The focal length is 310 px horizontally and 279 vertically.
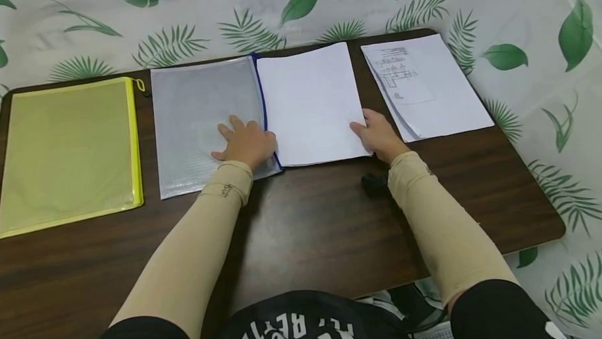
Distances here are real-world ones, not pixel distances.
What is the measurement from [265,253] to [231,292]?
0.274 ft

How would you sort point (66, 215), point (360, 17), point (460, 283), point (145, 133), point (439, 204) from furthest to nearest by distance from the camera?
1. point (360, 17)
2. point (145, 133)
3. point (66, 215)
4. point (439, 204)
5. point (460, 283)

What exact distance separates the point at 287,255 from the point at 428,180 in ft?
0.900

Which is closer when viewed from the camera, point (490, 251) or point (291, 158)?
point (490, 251)

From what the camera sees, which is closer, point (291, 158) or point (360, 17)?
point (291, 158)

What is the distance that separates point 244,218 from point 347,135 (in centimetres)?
26.6

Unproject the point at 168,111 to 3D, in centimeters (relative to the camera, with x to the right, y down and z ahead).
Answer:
(-27.7, -13.4, 65.2)

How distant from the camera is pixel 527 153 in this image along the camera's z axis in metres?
0.640

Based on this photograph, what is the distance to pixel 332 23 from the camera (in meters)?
0.702

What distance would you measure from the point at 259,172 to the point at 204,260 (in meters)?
0.244

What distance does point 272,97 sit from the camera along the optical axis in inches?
26.21

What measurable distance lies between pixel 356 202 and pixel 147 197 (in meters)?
0.388

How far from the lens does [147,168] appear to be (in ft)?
1.971

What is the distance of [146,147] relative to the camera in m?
0.618

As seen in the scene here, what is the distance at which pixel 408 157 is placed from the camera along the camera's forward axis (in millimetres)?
513

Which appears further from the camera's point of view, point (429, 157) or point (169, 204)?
point (429, 157)

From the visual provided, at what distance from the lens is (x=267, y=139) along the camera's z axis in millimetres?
560

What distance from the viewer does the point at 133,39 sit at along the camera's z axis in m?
0.616

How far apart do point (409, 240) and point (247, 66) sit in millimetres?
530

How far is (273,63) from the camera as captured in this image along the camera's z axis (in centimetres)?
69.7

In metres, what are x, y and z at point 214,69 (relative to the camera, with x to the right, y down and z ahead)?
(-0.197, -0.252, 0.697)

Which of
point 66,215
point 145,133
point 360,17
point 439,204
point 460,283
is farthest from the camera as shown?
point 360,17

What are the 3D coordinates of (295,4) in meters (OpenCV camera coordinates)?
(-0.012, -0.382, 0.627)
